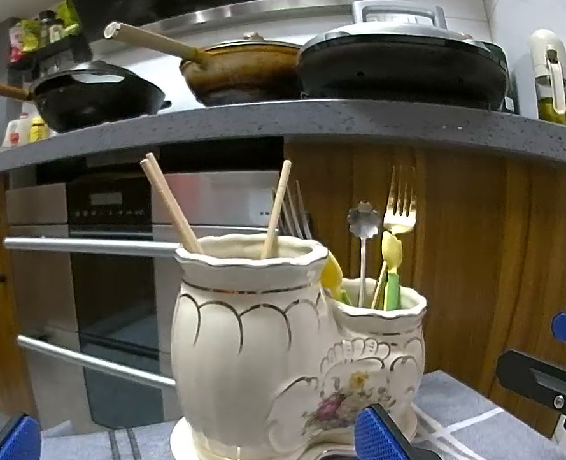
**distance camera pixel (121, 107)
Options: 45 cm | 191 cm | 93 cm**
93 cm

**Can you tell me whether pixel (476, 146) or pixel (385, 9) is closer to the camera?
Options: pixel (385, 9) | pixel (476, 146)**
pixel (476, 146)

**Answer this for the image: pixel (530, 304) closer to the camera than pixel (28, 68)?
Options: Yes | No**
Yes

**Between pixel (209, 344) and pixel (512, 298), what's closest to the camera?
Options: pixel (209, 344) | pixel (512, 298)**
pixel (209, 344)

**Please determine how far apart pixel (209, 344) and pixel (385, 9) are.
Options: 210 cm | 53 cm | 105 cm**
53 cm

